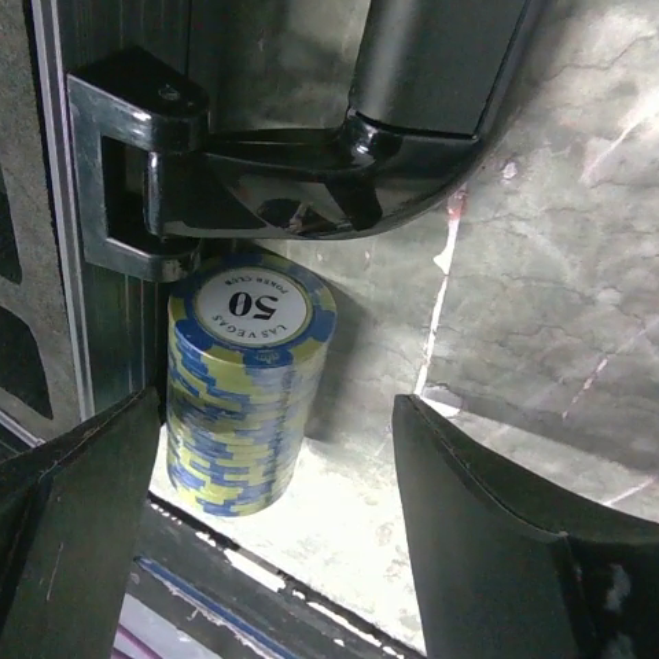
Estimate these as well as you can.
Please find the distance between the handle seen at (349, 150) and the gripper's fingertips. ~6.9 cm
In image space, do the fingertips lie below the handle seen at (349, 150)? yes
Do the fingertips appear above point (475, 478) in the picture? yes
